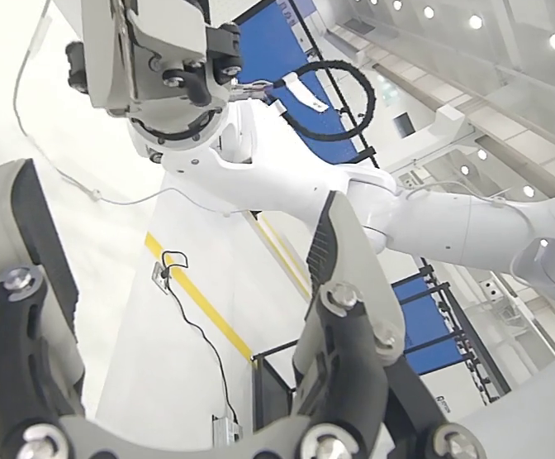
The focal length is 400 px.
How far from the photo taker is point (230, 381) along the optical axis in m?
2.032

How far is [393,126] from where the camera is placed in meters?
6.550

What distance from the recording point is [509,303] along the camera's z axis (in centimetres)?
552.0

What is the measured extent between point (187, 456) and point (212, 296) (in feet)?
7.336

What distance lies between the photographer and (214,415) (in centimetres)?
175.4

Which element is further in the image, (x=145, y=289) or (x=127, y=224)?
(x=145, y=289)

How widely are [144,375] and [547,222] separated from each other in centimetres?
136.5

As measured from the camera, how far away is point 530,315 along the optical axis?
17.287ft

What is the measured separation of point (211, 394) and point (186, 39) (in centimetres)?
187.6

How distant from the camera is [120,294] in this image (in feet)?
1.429

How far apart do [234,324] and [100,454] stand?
7.718 feet

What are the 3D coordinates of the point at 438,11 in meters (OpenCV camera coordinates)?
(2.444, -3.286, 6.230)

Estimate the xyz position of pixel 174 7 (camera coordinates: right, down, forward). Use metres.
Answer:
(-0.038, -0.084, 0.139)

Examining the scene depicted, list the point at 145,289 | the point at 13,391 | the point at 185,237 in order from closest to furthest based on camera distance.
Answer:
1. the point at 13,391
2. the point at 145,289
3. the point at 185,237

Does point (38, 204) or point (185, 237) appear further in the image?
point (185, 237)

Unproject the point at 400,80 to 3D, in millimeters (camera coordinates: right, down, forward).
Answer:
(1940, -2371, 6598)

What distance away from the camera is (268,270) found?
3.392 metres

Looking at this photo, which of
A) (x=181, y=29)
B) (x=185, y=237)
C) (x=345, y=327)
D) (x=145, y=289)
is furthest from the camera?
(x=185, y=237)

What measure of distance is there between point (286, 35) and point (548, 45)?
396.7 centimetres

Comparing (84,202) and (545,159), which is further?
(545,159)

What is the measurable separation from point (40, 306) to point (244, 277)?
2777 millimetres

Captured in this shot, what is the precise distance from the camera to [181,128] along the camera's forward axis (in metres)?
0.253

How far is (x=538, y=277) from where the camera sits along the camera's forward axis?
506 mm
